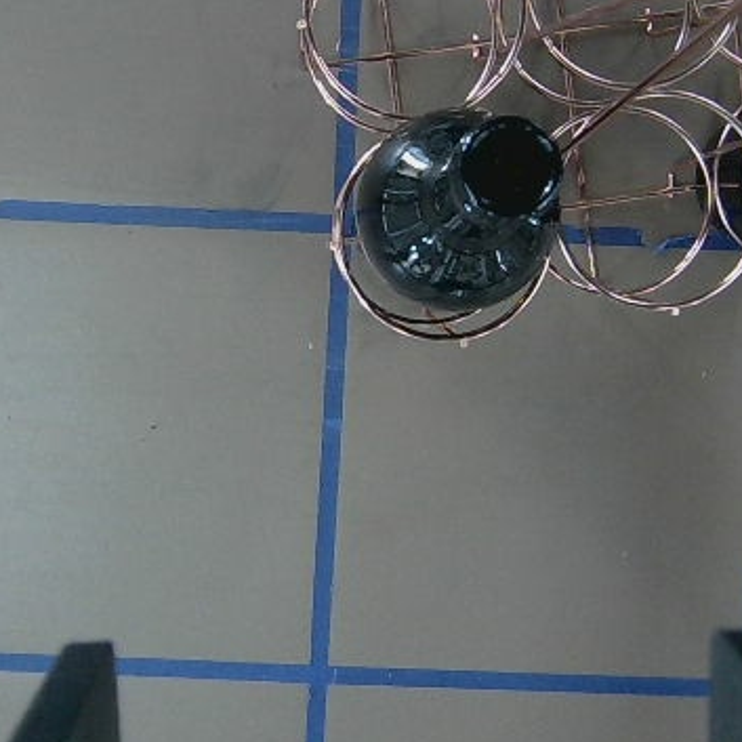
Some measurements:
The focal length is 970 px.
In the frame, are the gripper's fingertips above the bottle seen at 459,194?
No.
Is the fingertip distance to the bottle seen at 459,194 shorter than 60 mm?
No.
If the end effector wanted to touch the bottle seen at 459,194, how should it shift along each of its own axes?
19 mm right, 77 mm up and 92 mm forward.
